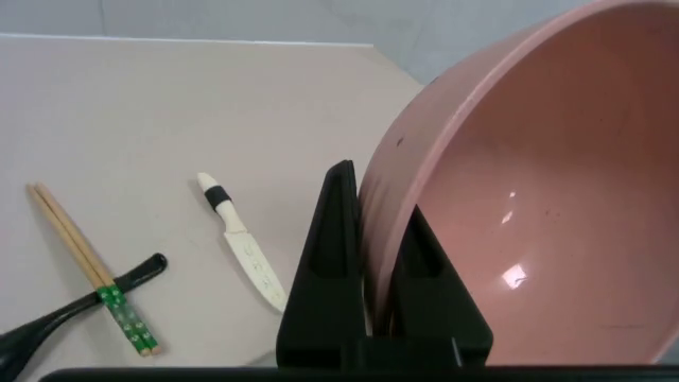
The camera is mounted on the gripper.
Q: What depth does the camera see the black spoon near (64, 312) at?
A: About 26.9 centimeters
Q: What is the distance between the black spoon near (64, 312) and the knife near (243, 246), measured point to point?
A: About 15.9 centimeters
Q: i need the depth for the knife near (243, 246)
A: About 37.6 centimeters
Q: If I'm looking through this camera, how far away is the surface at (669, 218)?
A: About 13.3 centimeters
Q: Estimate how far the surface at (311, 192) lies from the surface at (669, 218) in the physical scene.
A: About 38.6 centimeters
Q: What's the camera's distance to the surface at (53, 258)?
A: About 31.9 centimeters
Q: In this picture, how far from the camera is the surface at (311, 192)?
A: About 48.1 centimeters
